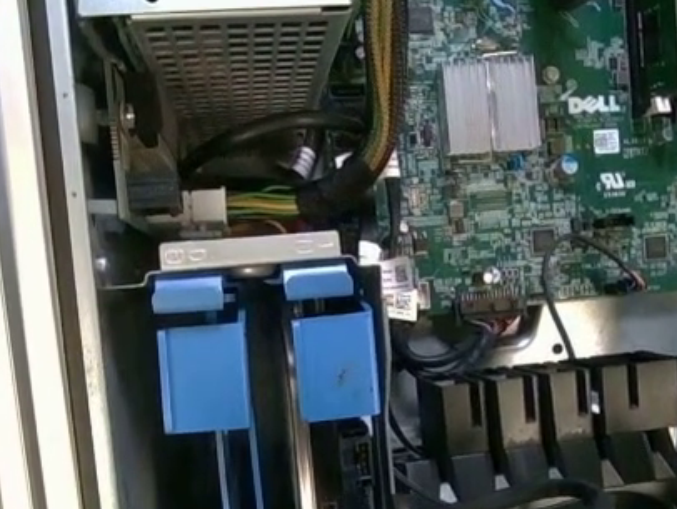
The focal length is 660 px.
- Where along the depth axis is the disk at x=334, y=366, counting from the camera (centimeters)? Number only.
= 16.4
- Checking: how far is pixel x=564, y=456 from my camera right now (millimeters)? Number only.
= 235
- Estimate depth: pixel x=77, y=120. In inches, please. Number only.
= 5.8
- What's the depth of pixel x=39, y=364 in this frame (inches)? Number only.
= 12.0
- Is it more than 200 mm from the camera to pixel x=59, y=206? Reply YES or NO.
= NO
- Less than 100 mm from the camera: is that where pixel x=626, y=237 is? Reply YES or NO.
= NO
